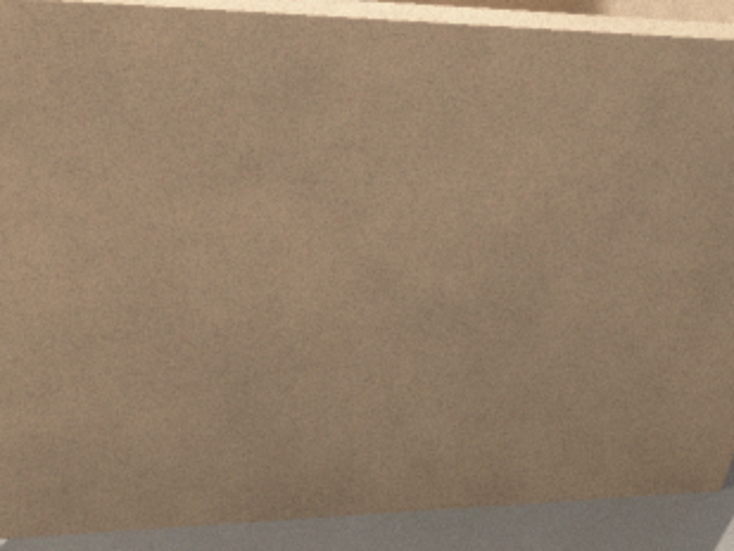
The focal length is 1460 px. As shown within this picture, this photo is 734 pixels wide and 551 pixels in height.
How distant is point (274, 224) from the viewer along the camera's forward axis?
507 millimetres

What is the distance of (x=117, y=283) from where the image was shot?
50.9 centimetres

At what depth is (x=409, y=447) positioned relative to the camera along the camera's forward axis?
1.912 feet

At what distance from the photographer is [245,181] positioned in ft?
1.623

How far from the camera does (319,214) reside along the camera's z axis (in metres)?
0.509

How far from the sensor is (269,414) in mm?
557
